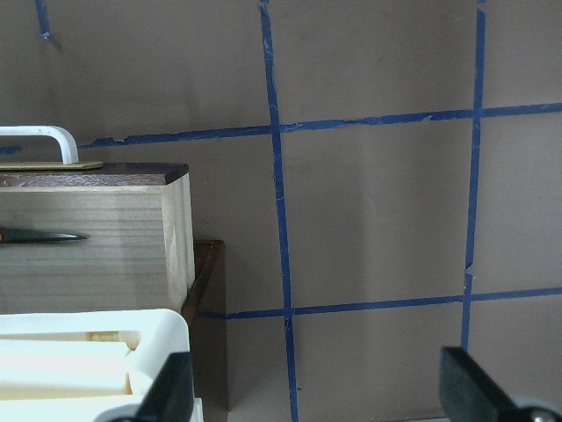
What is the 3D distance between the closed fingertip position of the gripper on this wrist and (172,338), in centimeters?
15.8

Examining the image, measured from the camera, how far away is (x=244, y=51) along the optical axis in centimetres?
45.6

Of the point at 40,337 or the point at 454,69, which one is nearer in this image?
the point at 40,337

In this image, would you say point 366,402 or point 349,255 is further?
point 366,402

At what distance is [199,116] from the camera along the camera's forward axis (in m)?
0.474

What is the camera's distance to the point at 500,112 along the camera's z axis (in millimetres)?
479

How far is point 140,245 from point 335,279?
0.258 metres

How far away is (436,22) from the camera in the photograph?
0.452m

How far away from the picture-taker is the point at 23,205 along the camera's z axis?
368 mm

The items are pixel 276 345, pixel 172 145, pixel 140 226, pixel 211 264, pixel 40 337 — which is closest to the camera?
pixel 40 337

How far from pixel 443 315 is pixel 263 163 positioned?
31.6 centimetres

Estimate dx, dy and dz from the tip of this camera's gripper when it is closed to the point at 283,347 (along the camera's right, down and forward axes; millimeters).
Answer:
(-15, 130, 396)

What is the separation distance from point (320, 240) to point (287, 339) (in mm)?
148

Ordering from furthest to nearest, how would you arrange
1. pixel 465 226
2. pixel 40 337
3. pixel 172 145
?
1. pixel 465 226
2. pixel 172 145
3. pixel 40 337

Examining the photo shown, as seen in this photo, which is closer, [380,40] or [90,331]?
[90,331]

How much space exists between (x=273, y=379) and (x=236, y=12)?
0.472 meters

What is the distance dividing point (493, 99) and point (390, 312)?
0.295 meters

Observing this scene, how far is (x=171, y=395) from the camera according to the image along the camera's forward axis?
11.9cm

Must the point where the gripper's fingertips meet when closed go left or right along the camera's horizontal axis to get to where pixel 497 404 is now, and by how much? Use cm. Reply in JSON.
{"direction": "right", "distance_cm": 4.7}

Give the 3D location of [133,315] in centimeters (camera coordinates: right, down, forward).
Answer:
(-11.3, 7.9, 29.9)

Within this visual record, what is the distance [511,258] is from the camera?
527 millimetres

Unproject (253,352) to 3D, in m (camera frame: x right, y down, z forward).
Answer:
(-0.045, 0.198, 0.556)

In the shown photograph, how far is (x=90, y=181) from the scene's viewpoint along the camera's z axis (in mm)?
300

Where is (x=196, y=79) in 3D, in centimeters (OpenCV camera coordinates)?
(-10.2, -14.7, 46.3)

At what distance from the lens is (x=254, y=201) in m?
0.501

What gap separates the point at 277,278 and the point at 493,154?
12.16 inches

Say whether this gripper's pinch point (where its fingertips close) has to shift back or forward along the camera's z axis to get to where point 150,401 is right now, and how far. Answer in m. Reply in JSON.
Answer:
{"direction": "back", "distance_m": 0.047}
